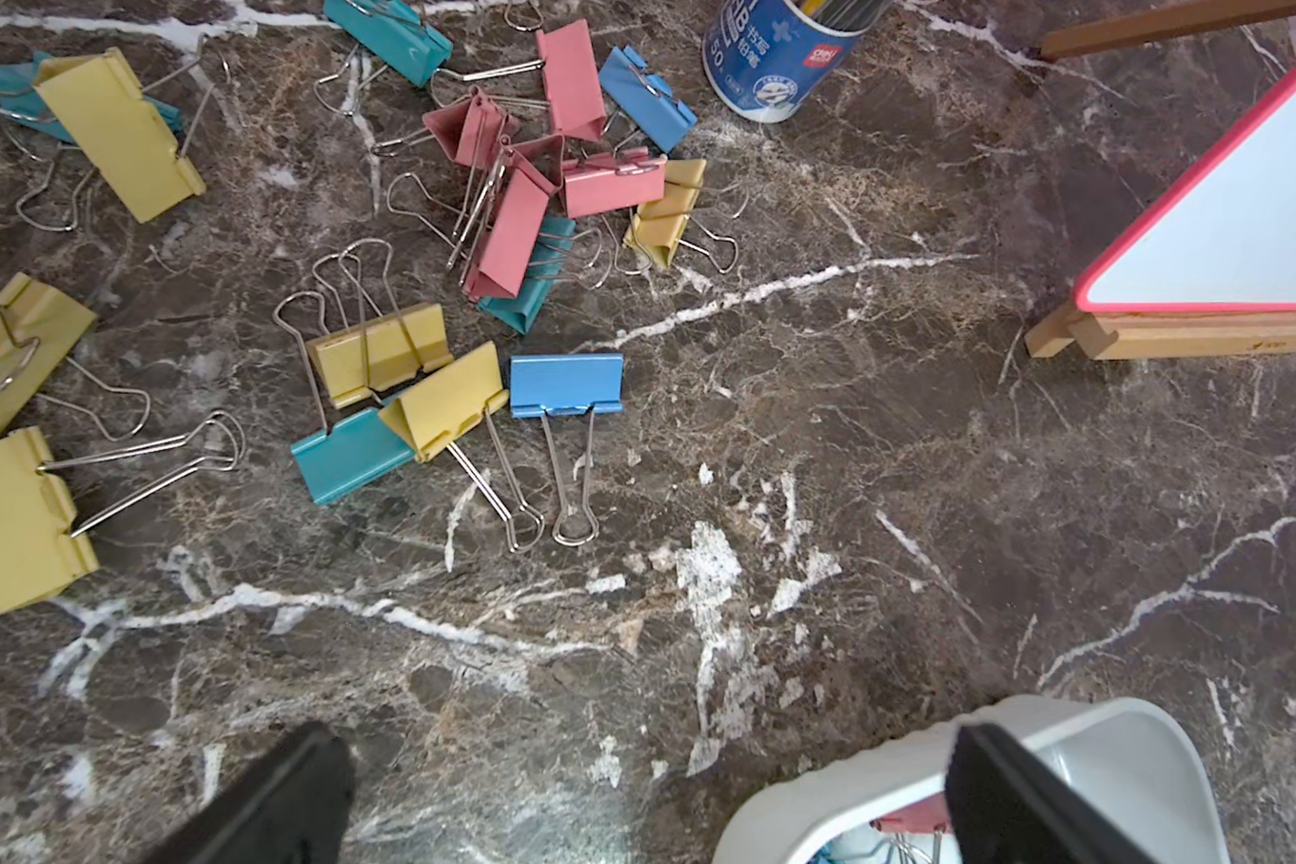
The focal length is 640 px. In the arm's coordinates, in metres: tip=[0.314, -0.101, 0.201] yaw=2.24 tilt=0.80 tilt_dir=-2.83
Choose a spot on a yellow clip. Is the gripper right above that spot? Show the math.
Yellow clip: pixel (88, 88)
Where the gripper would land: (496, 643)
Error right in the image ≈ -0.151 m
Error up in the image ≈ 0.172 m
Image right, in the arm's axes = (cos(yaw), sin(yaw)) = (cos(2.24), sin(2.24)) = (-0.620, 0.784)
Image up, in the arm's axes = (-sin(yaw), cos(yaw)) = (-0.784, -0.620)
Move = error right × image right + error up × image up = -0.151 × (-0.620, 0.784) + 0.172 × (-0.784, -0.620) = (-0.041, -0.225) m
Goal = tip + move = (0.314, -0.101) + (-0.041, -0.225) = (0.273, -0.326) m
Length of the move = √((-0.041)² + (-0.225)²) = 0.229 m
Lined up (within 0.02 m)? 0.229 ≥ 0.02, so no
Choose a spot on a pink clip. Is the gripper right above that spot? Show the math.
Pink clip: pixel (570, 76)
Where the gripper would land: (496, 643)
Error right in the image ≈ 0.017 m
Error up in the image ≈ 0.245 m
Image right, in the arm's axes = (cos(yaw), sin(yaw)) = (cos(2.24), sin(2.24)) = (-0.620, 0.784)
Image up, in the arm's axes = (-sin(yaw), cos(yaw)) = (-0.784, -0.620)
Move = error right × image right + error up × image up = 0.017 × (-0.620, 0.784) + 0.245 × (-0.784, -0.620) = (-0.203, -0.139) m
Goal = tip + move = (0.314, -0.101) + (-0.203, -0.139) = (0.111, -0.240) m
Length of the move = √((-0.203)² + (-0.139)²) = 0.246 m
Lined up (within 0.02 m)? 0.246 ≥ 0.02, so no
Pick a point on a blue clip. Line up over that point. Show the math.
Blue clip: pixel (380, 21)
Where the gripper would land: (496, 643)
Error right in the image ≈ -0.069 m
Error up in the image ≈ 0.248 m
Image right, in the arm's axes = (cos(yaw), sin(yaw)) = (cos(2.24), sin(2.24)) = (-0.620, 0.784)
Image up, in the arm's axes = (-sin(yaw), cos(yaw)) = (-0.784, -0.620)
Move = error right × image right + error up × image up = -0.069 × (-0.620, 0.784) + 0.248 × (-0.784, -0.620) = (-0.152, -0.208) m
Goal = tip + move = (0.314, -0.101) + (-0.152, -0.208) = (0.162, -0.309) m
Length of the move = √((-0.152)² + (-0.208)²) = 0.258 m
Lined up already (within 0.02 m)? 0.258 ≥ 0.02, so no
